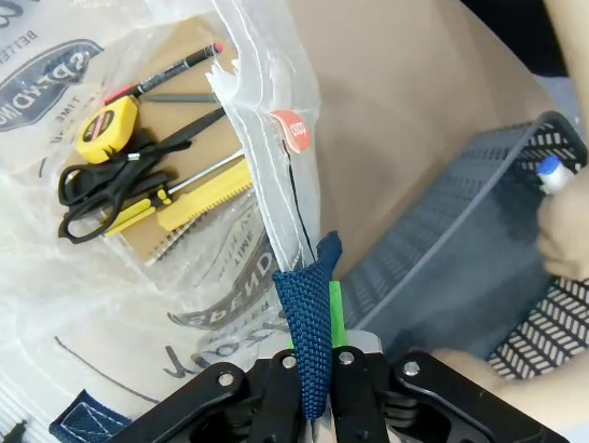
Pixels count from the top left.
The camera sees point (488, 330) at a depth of 39 cm.
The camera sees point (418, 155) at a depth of 36 cm.
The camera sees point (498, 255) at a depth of 38 cm.
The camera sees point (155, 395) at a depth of 38 cm.
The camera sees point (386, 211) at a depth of 37 cm.
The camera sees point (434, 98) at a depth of 36 cm.
